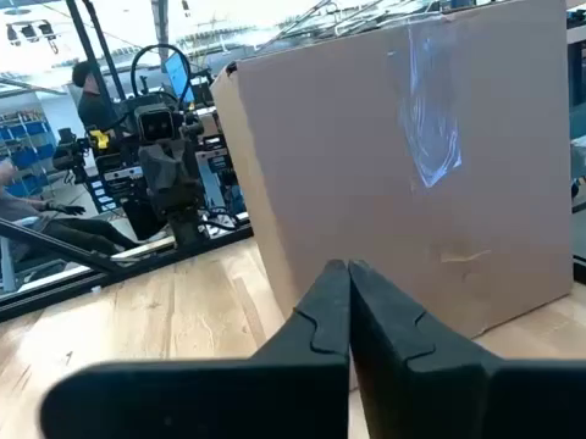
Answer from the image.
The camera depth at point (244, 101) is 0.241 m.
Along the camera's viewing axis, point (252, 79) is 0.239 m out.
The image puts point (14, 304) at a depth of 0.700 m.
Point (480, 188) appears at a camera distance of 0.297 m.
Between point (463, 182) and point (149, 305), the one that comes first in depth is point (463, 182).
Measured from the camera, point (291, 179) is 0.260 m away.
